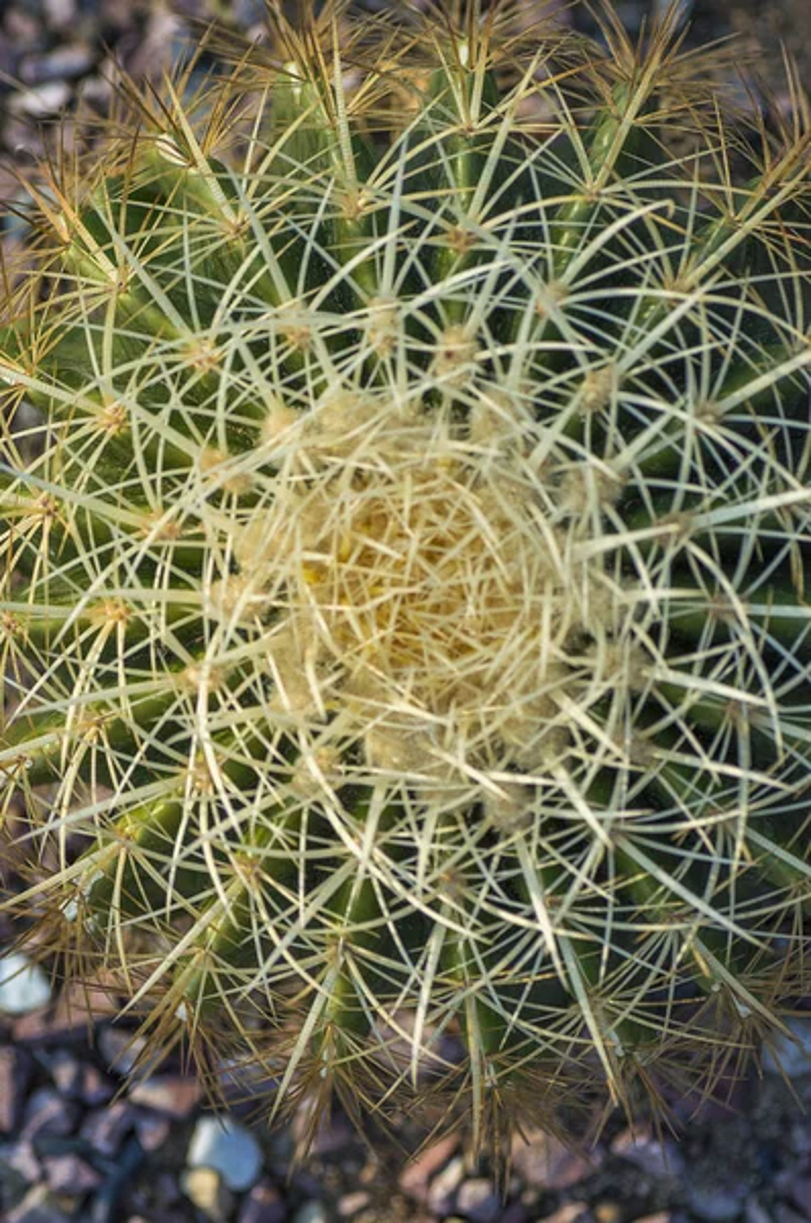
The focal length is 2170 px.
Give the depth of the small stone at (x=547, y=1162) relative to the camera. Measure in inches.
29.9 in
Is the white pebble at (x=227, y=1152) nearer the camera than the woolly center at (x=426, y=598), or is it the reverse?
the woolly center
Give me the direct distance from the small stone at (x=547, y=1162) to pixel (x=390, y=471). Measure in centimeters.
32.2 cm
